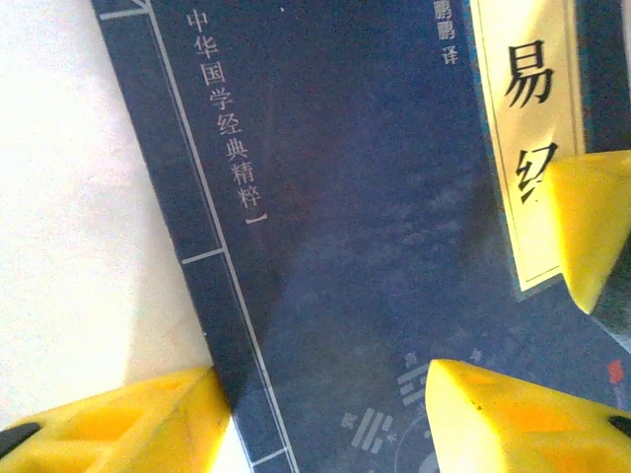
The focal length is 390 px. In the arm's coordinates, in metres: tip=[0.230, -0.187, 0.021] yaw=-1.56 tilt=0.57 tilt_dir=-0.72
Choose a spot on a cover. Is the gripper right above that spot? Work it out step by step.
Cover: pixel (345, 197)
Spot straight below the gripper: (321, 378)
Offset right in the image ≈ 0.006 m
Offset up in the image ≈ 0.044 m
Image right, in the arm's axes = (cos(yaw), sin(yaw)) = (cos(-1.56), sin(-1.56)) = (0.011, -1.000)
Image up, in the arm's axes = (-sin(yaw), cos(yaw)) = (1.000, 0.011)
Move = offset right × image right + offset up × image up = 0.006 × (0.011, -1.000) + 0.044 × (1.000, 0.011) = (0.044, -0.006) m
Target = tip + move = (0.230, -0.187) + (0.044, -0.006) = (0.274, -0.193) m
Length of the move = √(0.044² + (-0.006)²) = 0.044 m
Lined up (within 0.02 m)? 0.044 ≥ 0.02, so no
